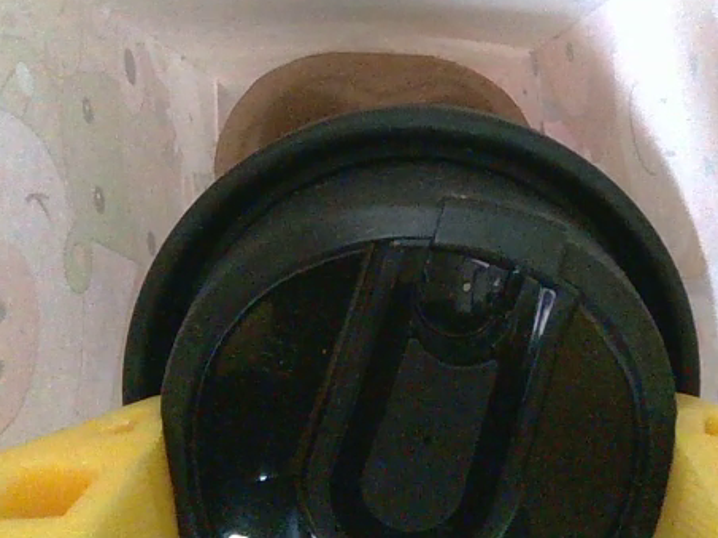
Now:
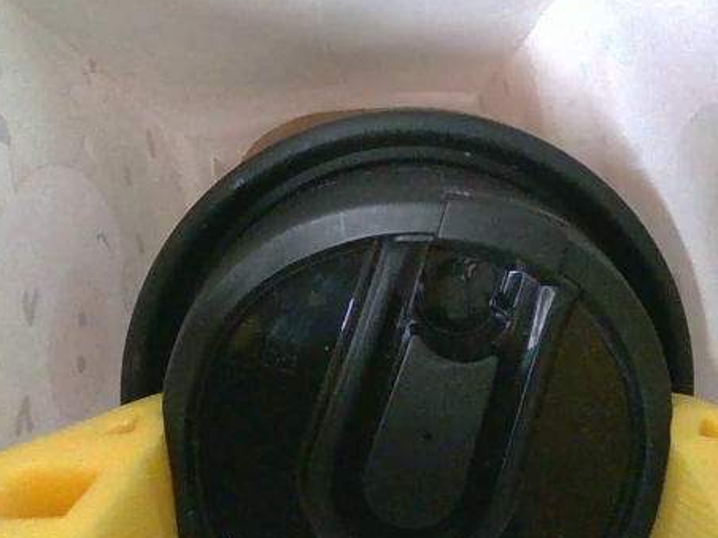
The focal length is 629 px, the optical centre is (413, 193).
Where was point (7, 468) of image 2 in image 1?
on the gripper
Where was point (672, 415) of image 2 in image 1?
on the gripper
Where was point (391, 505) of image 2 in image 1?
moved
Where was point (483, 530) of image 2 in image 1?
moved
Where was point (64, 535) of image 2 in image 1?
on the gripper
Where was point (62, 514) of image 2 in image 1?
on the gripper
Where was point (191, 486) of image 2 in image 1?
on the gripper
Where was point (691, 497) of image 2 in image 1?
on the gripper
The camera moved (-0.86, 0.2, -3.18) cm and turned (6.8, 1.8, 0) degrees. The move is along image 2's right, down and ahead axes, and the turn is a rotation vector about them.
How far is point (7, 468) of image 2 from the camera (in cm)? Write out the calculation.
Same point in image 1: it moves with the camera, so can't triangulate
Depth ≈ 7.1 cm
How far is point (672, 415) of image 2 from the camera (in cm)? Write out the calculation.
Same point in image 1: it moves with the camera, so can't triangulate
Depth ≈ 8.3 cm
